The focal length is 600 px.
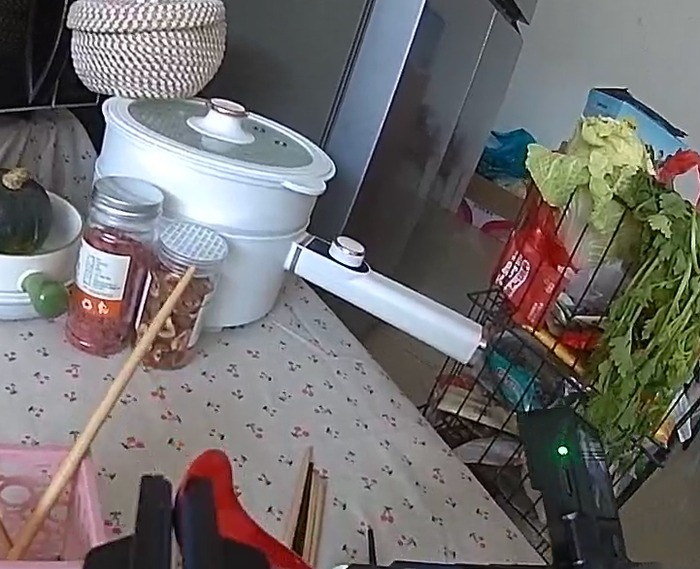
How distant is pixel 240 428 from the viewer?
1.569 ft

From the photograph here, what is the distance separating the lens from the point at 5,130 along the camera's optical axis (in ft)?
2.117

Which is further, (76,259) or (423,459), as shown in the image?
(423,459)

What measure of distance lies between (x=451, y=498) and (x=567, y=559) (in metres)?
0.282

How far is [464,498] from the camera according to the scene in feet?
1.692

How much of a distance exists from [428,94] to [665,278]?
1.711 ft

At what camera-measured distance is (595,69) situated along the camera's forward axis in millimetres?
2612

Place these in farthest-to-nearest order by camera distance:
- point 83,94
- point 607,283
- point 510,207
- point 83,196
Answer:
point 510,207
point 83,196
point 83,94
point 607,283

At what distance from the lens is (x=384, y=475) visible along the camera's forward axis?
1.653 ft

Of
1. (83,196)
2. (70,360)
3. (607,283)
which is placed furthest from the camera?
(83,196)

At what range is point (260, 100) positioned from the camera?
81.3cm

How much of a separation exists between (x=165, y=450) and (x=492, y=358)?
42.0cm

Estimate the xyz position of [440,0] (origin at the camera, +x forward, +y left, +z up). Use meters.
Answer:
(0.740, -0.143, 0.377)

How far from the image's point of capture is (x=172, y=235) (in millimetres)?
468

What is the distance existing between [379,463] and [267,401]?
0.116 meters

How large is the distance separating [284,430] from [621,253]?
381 mm

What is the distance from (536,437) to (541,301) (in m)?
0.396

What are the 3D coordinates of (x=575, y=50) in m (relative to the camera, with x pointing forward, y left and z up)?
(2.641, -1.169, 1.133)

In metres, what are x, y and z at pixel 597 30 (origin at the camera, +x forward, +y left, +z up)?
(2.569, -1.285, 1.221)

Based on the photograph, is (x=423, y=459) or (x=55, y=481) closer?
(x=55, y=481)

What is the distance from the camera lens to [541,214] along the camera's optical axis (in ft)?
2.100

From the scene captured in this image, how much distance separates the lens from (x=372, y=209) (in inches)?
35.10

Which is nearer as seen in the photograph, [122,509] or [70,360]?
[122,509]
